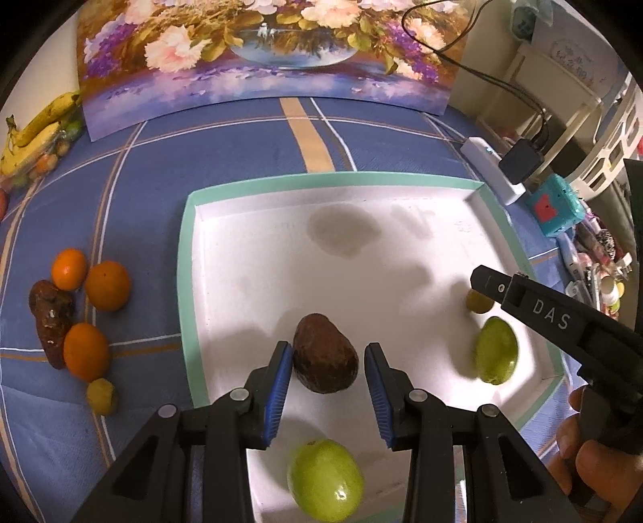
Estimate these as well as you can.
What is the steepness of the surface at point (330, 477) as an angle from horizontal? 11 deg
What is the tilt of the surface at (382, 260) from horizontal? 1 deg
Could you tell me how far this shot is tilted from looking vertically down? 29 deg
